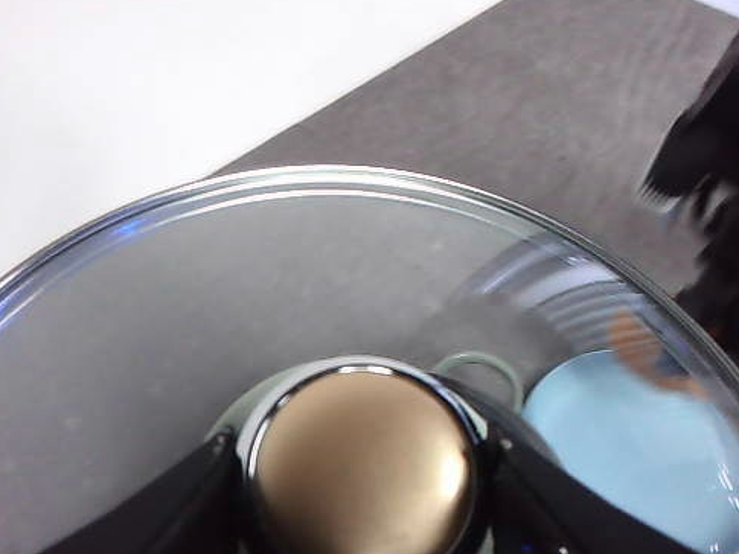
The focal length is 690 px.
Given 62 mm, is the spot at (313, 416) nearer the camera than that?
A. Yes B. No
B
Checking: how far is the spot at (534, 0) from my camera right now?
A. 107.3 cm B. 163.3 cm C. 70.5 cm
A
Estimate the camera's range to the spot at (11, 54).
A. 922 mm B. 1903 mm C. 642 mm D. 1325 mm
C
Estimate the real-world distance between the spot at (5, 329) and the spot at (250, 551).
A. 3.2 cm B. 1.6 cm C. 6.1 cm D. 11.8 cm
D
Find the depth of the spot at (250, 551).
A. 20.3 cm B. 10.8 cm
B
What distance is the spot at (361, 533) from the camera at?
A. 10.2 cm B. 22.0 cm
A
